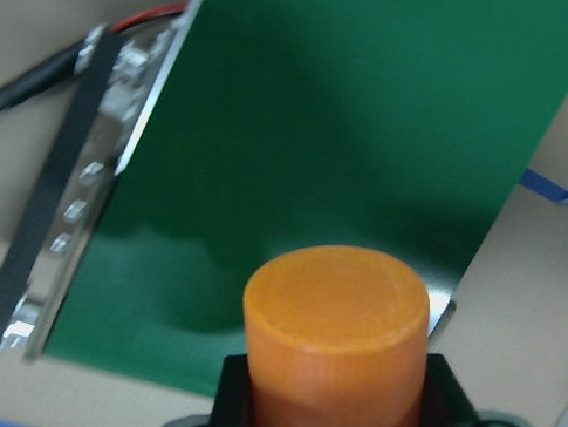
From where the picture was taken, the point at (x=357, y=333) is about twelve centimetres away.
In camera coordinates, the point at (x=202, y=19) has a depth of eighteen centimetres.
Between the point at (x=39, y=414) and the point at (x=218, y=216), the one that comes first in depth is the point at (x=218, y=216).
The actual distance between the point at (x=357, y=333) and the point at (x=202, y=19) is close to eleven centimetres.
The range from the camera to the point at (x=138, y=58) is twenty centimetres.
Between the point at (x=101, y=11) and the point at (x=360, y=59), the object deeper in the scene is the point at (x=101, y=11).
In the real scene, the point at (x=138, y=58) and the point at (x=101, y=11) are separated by five centimetres, point to point.
